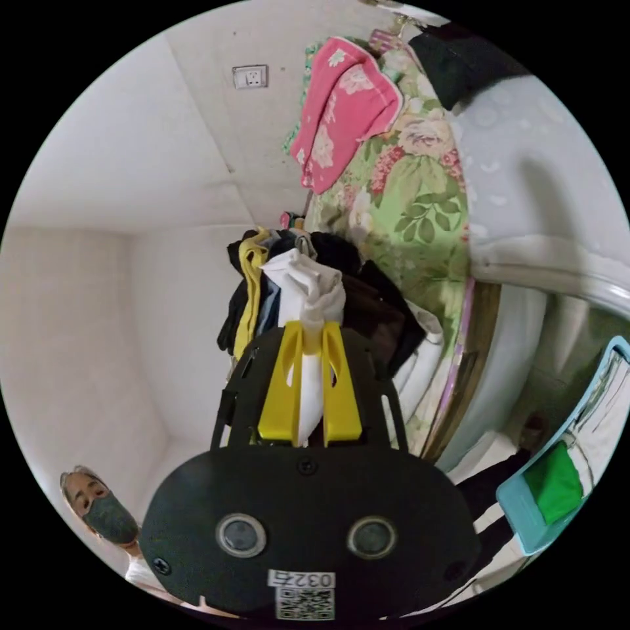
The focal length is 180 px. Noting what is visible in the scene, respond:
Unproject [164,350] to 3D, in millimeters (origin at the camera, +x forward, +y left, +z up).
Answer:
(1434, 1485, -287)

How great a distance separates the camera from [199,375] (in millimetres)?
1553

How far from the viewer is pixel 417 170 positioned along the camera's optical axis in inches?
5.99

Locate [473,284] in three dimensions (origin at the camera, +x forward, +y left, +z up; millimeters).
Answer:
(136, -150, 34)

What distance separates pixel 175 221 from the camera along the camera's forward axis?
103.8 cm

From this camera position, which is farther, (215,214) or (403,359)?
(215,214)

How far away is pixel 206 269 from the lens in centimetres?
136.6

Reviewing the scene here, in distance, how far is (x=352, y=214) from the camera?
30.8cm

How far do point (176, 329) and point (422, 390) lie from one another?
1877 millimetres

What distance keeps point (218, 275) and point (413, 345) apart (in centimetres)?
159.3

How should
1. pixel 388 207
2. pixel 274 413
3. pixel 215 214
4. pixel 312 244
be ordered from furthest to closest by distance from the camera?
pixel 215 214 → pixel 312 244 → pixel 388 207 → pixel 274 413

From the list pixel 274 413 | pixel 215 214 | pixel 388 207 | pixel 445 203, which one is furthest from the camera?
pixel 215 214

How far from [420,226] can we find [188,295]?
68.17 inches

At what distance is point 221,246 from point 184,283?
463mm

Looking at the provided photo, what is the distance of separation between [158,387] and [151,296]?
998mm

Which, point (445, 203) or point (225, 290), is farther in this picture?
point (225, 290)

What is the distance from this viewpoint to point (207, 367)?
1.55m

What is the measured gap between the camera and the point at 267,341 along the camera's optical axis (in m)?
0.10

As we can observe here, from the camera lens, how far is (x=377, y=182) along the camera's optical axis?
211mm

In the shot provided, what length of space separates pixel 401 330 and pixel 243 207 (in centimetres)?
126.1

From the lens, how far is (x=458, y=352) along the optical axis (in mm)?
156

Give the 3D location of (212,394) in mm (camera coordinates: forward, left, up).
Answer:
(1620, 1056, -745)
